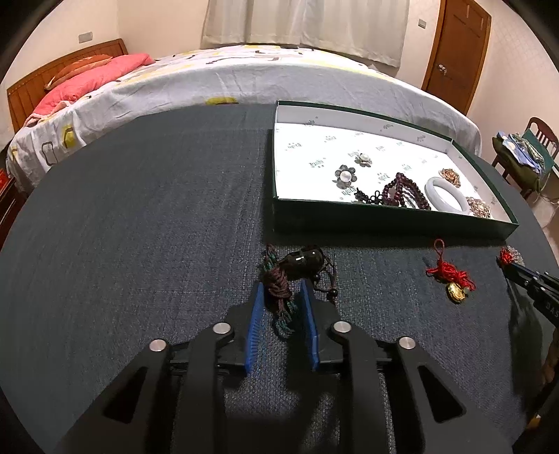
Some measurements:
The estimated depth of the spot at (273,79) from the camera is 396 millimeters.
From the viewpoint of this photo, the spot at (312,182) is 198 millimeters away.
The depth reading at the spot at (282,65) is 379 millimeters.
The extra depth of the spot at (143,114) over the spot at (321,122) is 115 millimeters.
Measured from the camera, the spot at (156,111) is 400 millimeters away.
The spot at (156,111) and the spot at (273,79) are 295 millimeters apart.
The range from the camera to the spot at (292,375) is 100 millimeters.
